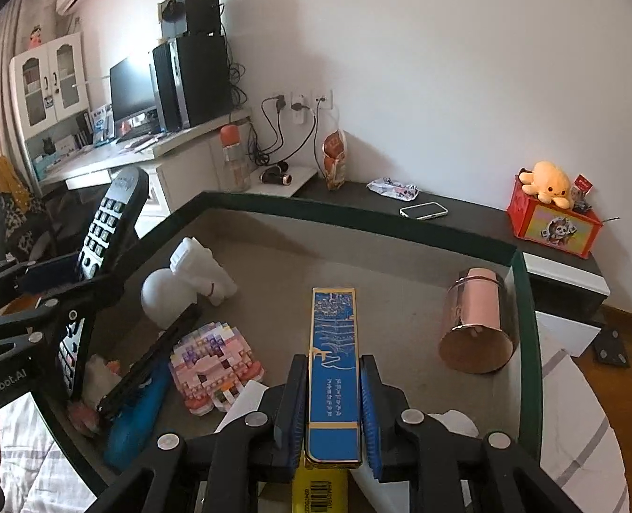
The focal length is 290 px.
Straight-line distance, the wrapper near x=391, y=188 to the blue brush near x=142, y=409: 105 centimeters.
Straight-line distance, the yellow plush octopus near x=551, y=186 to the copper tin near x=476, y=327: 87 centimeters.
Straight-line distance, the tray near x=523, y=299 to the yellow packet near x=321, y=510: 16 centimeters.
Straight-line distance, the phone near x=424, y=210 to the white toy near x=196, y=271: 89 centimeters.
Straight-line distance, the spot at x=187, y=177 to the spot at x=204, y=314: 85 centimeters.
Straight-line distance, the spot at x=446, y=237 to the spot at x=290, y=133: 107 centimeters.
